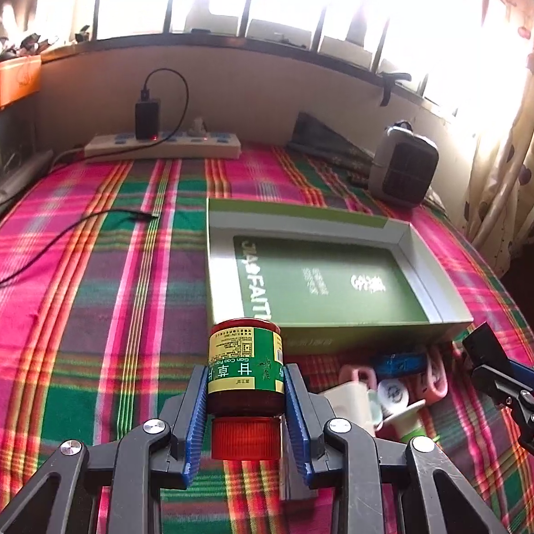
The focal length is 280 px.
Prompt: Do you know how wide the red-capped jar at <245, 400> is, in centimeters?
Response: 2.9 centimeters

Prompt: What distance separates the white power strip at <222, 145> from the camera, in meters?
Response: 0.394 meters

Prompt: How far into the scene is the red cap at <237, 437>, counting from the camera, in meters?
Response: 0.092 meters

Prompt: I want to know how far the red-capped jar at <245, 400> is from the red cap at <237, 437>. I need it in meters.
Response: 0.014 meters

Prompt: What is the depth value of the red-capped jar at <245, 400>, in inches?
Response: 3.8 inches

